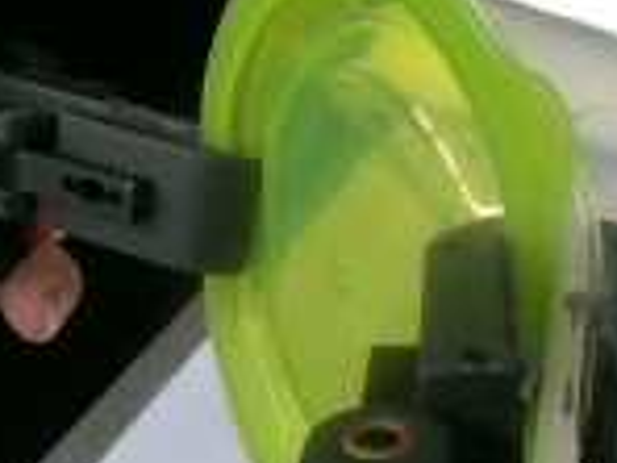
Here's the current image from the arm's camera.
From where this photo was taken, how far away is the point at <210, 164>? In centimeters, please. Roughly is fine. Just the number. 18
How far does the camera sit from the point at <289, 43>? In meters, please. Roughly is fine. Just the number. 0.17
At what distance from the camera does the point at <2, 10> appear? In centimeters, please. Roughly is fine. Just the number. 106
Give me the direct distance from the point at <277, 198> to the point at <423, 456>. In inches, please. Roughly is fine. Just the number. 5
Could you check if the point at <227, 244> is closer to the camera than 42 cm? yes
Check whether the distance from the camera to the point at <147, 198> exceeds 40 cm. no
